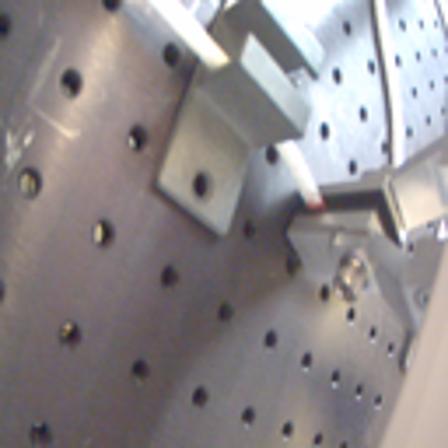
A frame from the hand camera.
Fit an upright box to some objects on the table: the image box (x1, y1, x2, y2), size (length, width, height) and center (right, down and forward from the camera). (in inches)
1. metal angle bracket: [158, 14, 308, 234], [2.0, 1.1, 1.1], [0.2, -1.0, 4.5] in

